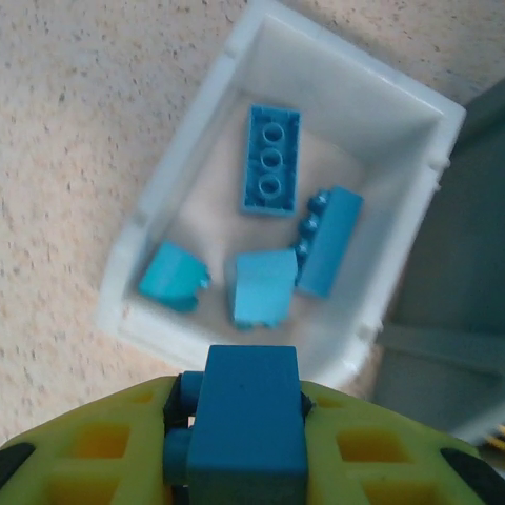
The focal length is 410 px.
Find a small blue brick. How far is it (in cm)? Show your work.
Pixel: (270, 168)
Edge pixels: (247, 158), (297, 163)
Size in the image = √((297 - 247)² + (163 - 158)²) = 50 px
Actual size ≈ 3.0 cm
Depth = focal length · actual size / size in the image = 410 · 3.0 / 50 = 24.6 cm
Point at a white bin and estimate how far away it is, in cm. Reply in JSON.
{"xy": [379, 134], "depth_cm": 23.5}
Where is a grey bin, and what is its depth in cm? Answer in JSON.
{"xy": [469, 320], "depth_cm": 19.0}
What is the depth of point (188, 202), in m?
0.255
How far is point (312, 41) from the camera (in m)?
0.195
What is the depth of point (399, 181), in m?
0.215
